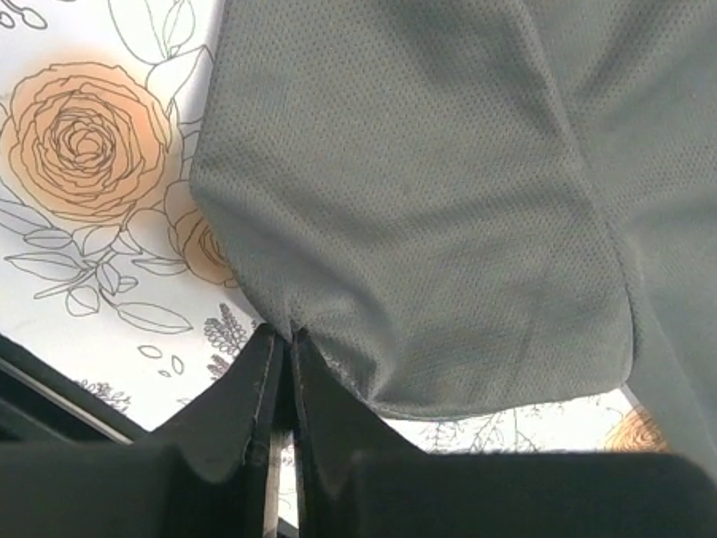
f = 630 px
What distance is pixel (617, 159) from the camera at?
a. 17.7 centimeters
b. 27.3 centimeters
a.

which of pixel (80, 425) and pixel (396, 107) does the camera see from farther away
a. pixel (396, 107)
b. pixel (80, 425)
b.

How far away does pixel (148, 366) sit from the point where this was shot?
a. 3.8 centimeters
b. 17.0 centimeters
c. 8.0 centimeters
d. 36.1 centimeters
b.

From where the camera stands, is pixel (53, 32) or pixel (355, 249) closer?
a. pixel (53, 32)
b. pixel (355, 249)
a.

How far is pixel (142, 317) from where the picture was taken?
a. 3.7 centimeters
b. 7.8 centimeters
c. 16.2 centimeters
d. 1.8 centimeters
c.

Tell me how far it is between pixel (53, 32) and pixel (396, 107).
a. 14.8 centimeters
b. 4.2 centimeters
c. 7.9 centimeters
c.

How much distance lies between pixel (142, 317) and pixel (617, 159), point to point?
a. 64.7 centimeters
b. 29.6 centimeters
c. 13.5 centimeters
c.

